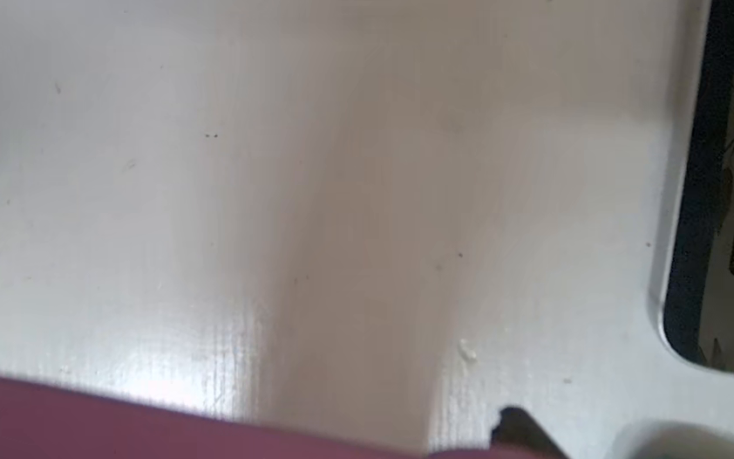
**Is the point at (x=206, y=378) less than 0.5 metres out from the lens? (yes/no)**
Yes

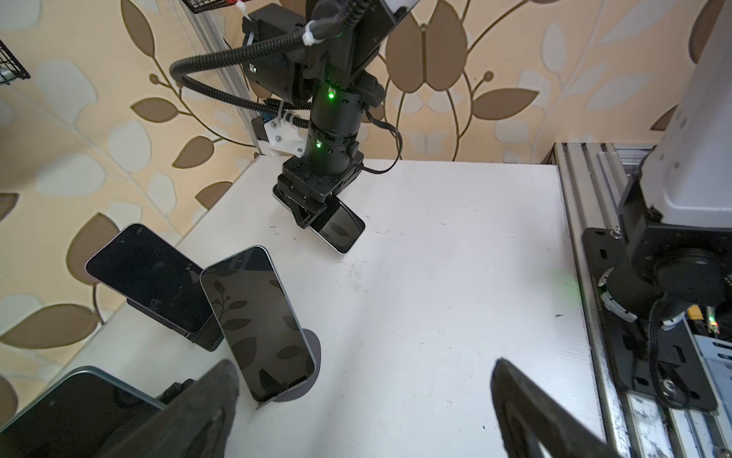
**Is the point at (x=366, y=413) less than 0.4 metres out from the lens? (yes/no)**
Yes

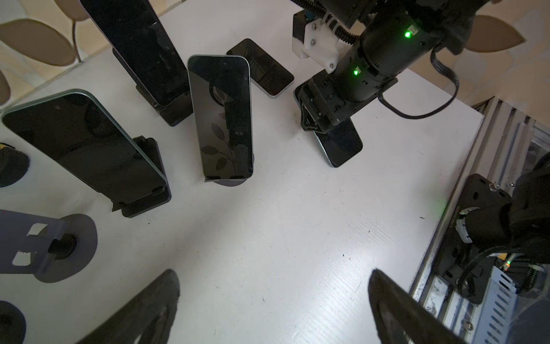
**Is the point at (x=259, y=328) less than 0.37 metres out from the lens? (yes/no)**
Yes

